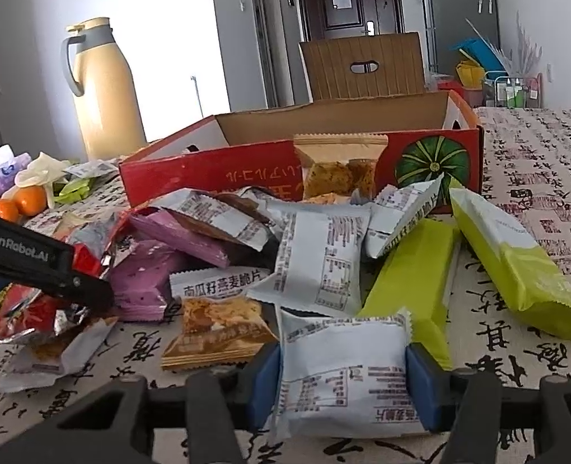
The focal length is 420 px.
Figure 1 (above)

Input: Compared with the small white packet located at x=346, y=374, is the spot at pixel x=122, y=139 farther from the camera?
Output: yes
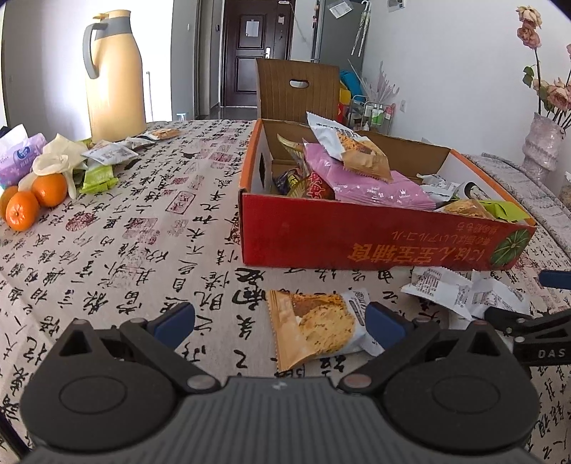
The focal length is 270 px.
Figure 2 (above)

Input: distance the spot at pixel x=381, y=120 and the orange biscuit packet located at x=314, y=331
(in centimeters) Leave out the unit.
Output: 200.9
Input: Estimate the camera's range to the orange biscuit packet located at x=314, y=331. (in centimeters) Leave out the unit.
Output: 16.1
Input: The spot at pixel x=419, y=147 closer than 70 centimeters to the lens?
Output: yes
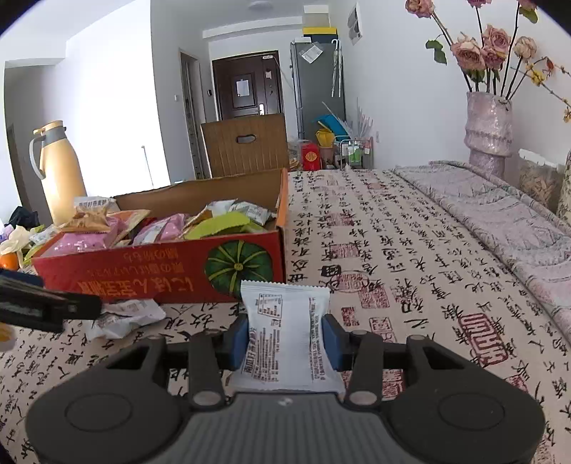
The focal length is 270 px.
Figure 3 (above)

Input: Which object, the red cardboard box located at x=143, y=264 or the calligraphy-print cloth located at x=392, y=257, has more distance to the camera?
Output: calligraphy-print cloth
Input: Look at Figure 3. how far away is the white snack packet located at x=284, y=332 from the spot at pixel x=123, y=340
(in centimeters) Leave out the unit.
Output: 16.8
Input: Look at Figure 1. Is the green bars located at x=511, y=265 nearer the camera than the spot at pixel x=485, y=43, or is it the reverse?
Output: green bars located at x=511, y=265
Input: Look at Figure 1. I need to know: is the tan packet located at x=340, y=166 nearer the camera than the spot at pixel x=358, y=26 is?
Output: yes
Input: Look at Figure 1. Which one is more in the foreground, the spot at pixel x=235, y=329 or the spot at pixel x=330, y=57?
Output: spot at pixel x=235, y=329
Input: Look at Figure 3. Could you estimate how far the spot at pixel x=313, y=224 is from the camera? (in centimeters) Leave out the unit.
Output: 37.5
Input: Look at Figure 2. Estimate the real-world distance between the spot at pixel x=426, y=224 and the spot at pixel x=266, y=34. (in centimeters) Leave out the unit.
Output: 474.9
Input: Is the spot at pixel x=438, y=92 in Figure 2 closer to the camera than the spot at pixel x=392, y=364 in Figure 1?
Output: no
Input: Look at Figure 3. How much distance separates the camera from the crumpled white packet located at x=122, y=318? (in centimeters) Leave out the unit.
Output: 19.5
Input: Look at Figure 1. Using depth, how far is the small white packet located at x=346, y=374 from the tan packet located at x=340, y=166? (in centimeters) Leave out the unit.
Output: 16.8
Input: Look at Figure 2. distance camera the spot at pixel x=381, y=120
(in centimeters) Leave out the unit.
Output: 177.0
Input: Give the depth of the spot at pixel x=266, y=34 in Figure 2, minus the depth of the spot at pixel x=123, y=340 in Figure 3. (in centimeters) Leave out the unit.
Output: 329.2
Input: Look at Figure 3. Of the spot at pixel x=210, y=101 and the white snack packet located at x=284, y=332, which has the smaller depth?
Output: white snack packet located at x=284, y=332
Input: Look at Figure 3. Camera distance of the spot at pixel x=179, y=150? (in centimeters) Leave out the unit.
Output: 286.2
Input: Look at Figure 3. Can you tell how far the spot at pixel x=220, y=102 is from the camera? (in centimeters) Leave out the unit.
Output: 404.5
